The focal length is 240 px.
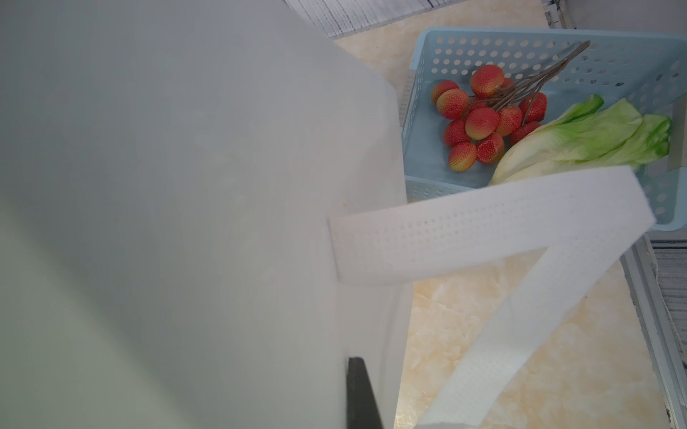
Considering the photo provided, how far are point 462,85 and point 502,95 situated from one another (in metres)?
0.072

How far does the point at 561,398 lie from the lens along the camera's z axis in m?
0.287

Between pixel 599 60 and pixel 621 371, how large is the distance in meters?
0.341

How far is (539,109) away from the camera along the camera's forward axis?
1.013 ft

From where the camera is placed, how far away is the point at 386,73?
0.427 m

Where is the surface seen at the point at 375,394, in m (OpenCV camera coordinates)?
(0.017, 0.072, 0.112)

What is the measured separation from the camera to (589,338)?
0.957ft

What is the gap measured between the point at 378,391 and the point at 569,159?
332mm

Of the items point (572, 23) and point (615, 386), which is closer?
point (615, 386)

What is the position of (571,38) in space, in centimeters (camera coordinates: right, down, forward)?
(27.0, -20.8, 28.1)

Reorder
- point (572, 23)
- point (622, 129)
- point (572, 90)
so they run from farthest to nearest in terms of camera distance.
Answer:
point (572, 23)
point (572, 90)
point (622, 129)

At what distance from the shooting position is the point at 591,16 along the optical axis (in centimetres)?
37.4

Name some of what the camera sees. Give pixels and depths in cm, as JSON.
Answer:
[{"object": "light-blue basket", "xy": [427, 148], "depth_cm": 37.1}]

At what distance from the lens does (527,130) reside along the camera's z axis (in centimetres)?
31.4

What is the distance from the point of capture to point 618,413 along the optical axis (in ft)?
0.899

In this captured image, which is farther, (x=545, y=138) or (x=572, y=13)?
(x=572, y=13)

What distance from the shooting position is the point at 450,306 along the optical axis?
1.084ft

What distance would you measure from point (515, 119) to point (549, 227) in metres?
0.305
